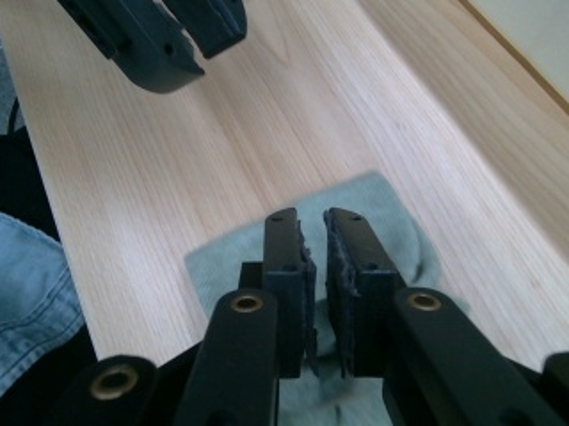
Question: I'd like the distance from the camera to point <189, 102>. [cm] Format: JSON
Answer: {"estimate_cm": 18.3}

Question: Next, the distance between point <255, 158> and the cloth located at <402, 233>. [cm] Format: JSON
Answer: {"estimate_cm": 7.0}

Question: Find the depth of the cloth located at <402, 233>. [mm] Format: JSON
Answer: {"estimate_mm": 148}

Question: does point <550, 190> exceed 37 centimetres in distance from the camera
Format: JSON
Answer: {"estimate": false}

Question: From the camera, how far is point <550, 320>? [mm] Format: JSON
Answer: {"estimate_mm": 140}

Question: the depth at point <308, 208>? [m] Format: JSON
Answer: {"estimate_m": 0.160}

